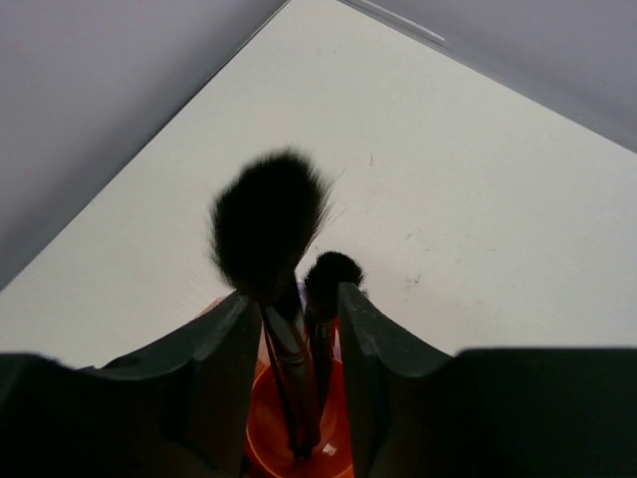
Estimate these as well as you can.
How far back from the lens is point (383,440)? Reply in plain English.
It's roughly 6.2 cm from the lens.
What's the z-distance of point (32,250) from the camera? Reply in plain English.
Around 33.0 cm.
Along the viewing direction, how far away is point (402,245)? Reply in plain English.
The depth is 36.0 cm.
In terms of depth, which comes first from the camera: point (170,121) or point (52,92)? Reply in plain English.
The closer one is point (52,92).
